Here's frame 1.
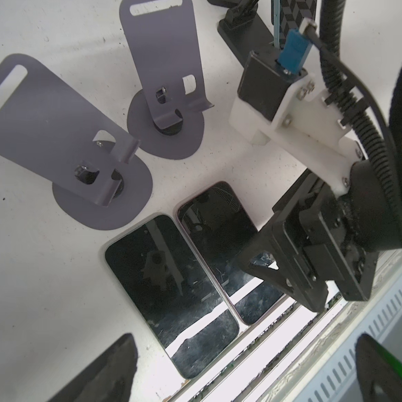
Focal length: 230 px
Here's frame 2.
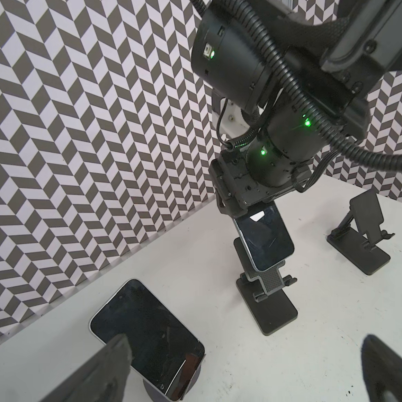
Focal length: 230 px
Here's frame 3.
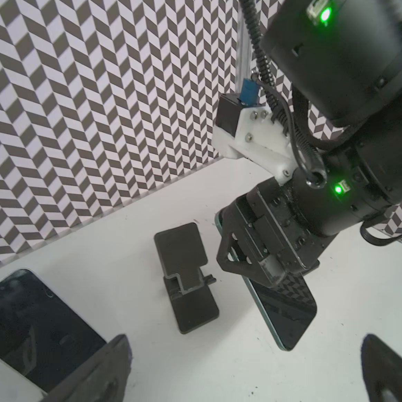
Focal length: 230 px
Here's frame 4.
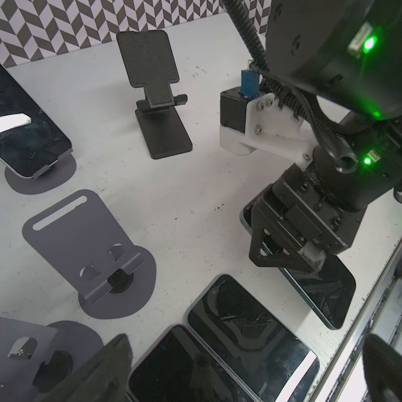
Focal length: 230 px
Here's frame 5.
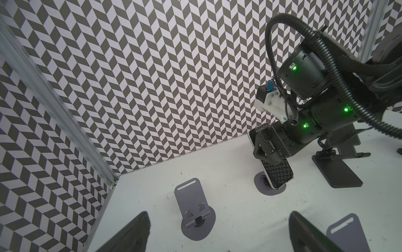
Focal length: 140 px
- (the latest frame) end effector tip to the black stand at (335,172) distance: 0.425 m
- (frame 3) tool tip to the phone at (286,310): 0.172 m
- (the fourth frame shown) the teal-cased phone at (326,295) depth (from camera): 0.249 m
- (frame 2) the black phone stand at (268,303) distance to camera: 0.409 m
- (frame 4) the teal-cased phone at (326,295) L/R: right
